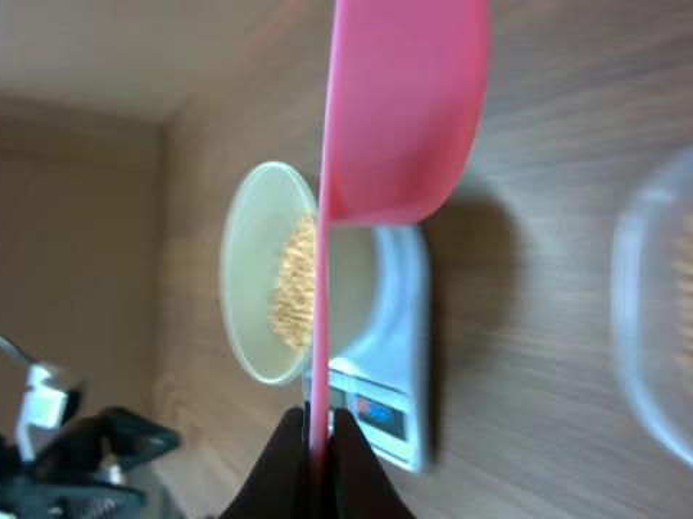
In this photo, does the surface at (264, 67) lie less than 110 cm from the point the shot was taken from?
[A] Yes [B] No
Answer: A
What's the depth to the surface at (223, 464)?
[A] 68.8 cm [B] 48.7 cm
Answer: A
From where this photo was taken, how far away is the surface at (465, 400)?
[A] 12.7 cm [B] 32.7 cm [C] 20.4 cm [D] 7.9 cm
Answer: B
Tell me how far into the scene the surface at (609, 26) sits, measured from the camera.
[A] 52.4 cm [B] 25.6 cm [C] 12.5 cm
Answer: B
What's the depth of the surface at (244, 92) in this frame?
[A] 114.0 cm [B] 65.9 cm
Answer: B
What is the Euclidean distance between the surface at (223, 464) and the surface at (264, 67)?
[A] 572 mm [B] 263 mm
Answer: A
